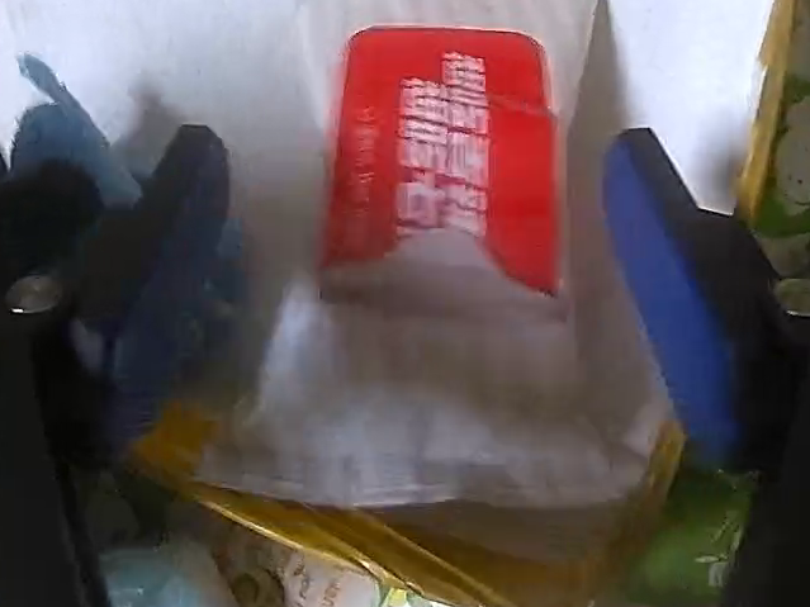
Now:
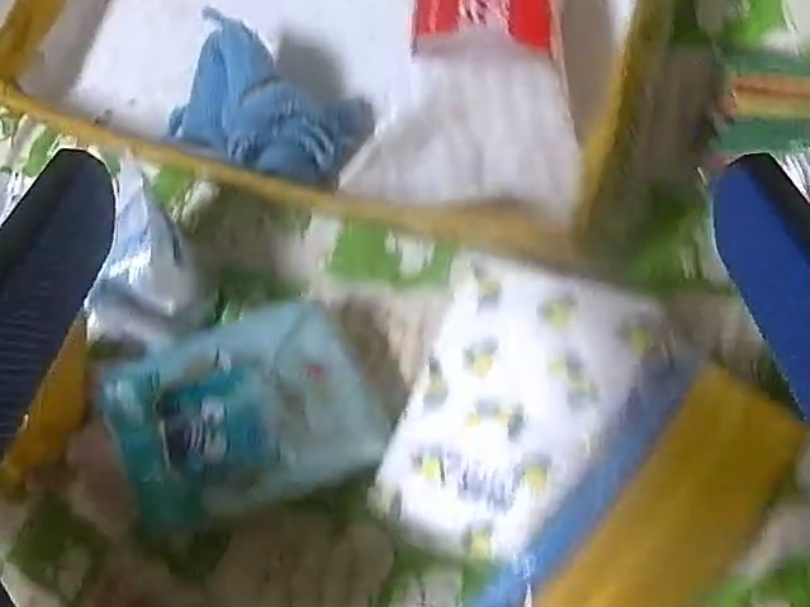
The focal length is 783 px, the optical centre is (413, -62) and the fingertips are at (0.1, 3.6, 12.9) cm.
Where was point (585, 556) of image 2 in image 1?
out of view
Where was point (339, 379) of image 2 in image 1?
out of view
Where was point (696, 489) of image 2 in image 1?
out of view
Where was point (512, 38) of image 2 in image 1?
[490, 259]
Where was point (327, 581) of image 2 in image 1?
out of view
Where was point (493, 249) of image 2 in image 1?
[440, 593]
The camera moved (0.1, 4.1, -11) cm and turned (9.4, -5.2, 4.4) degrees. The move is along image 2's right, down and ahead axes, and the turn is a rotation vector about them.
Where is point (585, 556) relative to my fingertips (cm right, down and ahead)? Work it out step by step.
Match in image 1: out of view, so can't triangulate
Depth ≈ 11.9 cm
Right of the camera ≈ 3.5 cm
Down from the camera ≈ 12.6 cm
From the fingertips = (right, down, depth) - fingertips = (3.5, 12.6, 11.9) - (0.1, 3.6, 12.9) = (3.4, 9.0, -1.0) cm
Would closing now pinch that exact spot? no
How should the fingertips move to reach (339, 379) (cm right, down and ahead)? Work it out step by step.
Match in image 1: out of view, so can't triangulate
Depth ≈ 19.1 cm
Right of the camera ≈ -2.1 cm
Down from the camera ≈ 12.2 cm
From the fingertips = (right, down, depth) - fingertips = (-2.1, 12.2, 19.1) - (0.1, 3.6, 12.9) = (-2.2, 8.6, 6.2) cm
Would closing now pinch that exact spot? no
